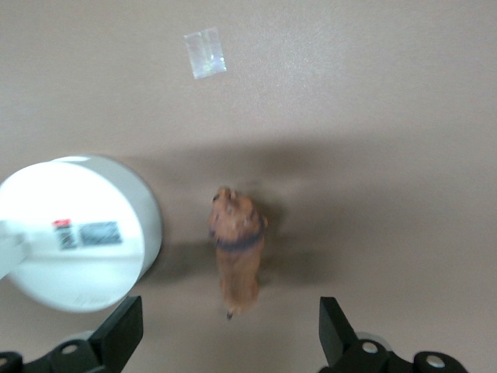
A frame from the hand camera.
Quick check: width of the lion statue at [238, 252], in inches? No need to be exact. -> 1 inch.
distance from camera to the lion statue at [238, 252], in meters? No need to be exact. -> 0.17 meters.
